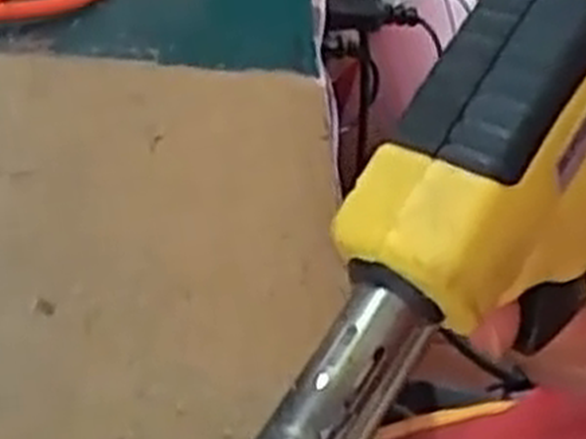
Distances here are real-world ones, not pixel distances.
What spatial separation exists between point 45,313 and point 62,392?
2.7 centimetres

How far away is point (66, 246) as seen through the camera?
0.33m

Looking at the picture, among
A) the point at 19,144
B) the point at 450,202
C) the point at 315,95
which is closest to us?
the point at 450,202

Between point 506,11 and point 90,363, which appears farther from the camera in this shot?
point 90,363

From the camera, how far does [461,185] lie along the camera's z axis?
7.68 inches

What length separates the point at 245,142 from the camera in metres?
0.37

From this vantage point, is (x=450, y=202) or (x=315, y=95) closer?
(x=450, y=202)

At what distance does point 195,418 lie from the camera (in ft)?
0.97

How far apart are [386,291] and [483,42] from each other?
53 millimetres

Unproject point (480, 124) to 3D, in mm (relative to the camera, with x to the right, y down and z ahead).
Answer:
(34, -18, 200)

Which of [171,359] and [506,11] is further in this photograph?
[171,359]

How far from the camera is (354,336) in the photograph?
198 millimetres

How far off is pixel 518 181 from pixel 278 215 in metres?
0.16

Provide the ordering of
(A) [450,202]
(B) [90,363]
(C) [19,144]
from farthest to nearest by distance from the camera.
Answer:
(C) [19,144] > (B) [90,363] > (A) [450,202]

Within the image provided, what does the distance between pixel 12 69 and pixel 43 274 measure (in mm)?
98

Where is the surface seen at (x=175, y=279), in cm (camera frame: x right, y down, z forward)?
(-3.6, 1.8, 32.7)

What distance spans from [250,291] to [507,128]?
5.78 inches

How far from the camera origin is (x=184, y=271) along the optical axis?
33.0 centimetres

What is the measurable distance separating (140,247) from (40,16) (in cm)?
11.6

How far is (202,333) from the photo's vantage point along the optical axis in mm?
315

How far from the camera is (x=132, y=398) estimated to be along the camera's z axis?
295 mm

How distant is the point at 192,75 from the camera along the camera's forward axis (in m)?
0.39

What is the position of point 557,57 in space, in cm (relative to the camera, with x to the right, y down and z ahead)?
(4.8, -3.0, 20.3)
